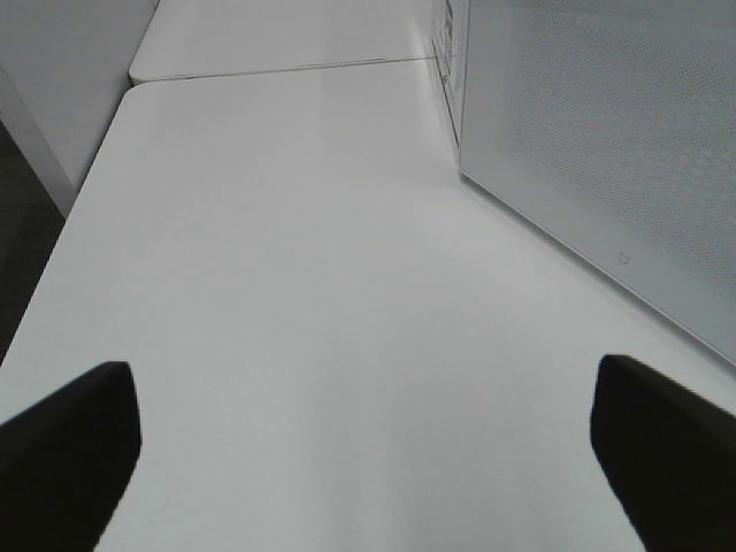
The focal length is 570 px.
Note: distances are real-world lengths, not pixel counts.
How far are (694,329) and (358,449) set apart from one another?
235mm

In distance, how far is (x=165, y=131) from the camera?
600mm

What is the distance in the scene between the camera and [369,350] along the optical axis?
15.68 inches

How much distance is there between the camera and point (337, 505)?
1.077 feet

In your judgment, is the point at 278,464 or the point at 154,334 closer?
the point at 278,464

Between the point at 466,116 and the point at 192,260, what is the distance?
25.7 cm

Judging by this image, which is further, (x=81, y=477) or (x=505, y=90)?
(x=505, y=90)

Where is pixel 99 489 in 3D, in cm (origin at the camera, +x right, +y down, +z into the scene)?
(-4.8, 4.3, 10.4)

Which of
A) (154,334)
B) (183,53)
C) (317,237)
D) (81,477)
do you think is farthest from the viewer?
(183,53)

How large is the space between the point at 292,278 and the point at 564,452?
0.749 ft

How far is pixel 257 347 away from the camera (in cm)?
40.7

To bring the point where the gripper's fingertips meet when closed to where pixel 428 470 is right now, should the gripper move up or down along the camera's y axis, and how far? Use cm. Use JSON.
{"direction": "down", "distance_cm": 9.8}

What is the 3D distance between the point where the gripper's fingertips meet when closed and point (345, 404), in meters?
0.260

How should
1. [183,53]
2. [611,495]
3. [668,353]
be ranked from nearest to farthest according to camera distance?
[611,495] → [668,353] → [183,53]

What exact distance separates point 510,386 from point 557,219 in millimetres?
142

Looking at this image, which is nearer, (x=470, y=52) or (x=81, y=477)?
(x=81, y=477)

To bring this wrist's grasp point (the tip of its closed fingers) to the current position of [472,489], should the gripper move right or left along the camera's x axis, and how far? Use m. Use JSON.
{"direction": "right", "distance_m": 0.061}

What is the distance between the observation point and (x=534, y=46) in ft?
1.250

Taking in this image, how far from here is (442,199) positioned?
49.8cm

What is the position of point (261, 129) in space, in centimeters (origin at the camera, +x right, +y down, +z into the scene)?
(-10.8, -12.7, 59.0)

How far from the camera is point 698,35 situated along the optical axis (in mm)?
285

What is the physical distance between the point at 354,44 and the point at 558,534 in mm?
572

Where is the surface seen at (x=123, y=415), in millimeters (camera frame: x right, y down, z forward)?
(-48, 32, 113)

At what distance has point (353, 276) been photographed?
17.53 inches

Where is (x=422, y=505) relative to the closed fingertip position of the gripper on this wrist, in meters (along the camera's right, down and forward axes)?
(0.032, 0.113, 0.204)

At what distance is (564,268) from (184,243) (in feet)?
1.019

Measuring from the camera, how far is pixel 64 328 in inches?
16.97
